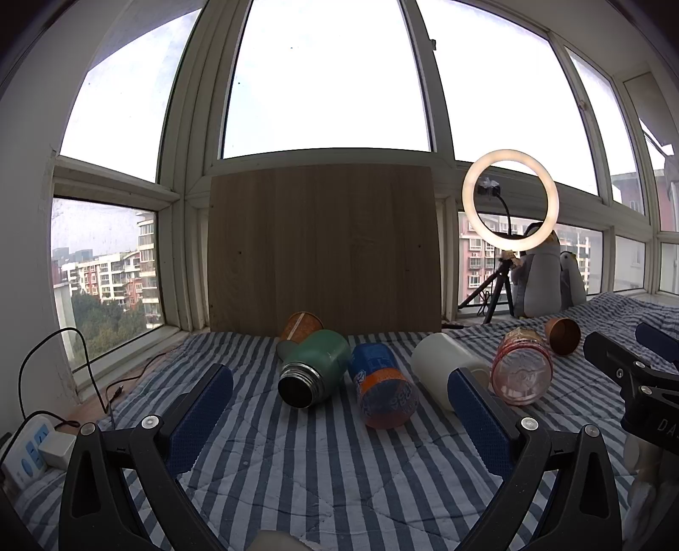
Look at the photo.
Which is closer to where the photo was taken from, the brown cup at (562, 335) or the blue-orange cup at (382, 392)?

the blue-orange cup

Depth estimate for the spot at (442, 136), please.

0.586 m

Is the orange paper cup at (300, 326) farther from the camera than the spot at (362, 308), or is it the other way around?

the spot at (362, 308)

Find the depth of the wooden board at (323, 248).

0.563 m

Between the spot at (462, 408) and the green steel flask at (316, 369), what's closest to the camera?

the spot at (462, 408)

distance from camera to the striped blanket at (297, 475)?

0.183 m

the depth at the pink-red cup at (524, 373)?

0.238 m

